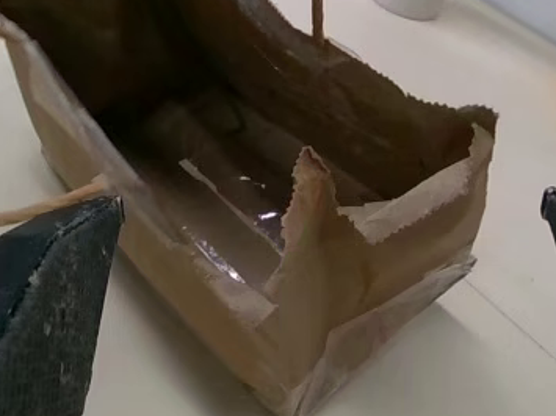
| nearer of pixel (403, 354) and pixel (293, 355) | pixel (293, 355) |
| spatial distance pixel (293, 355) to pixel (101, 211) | 5.1 in |
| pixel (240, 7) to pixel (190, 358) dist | 6.2 in |
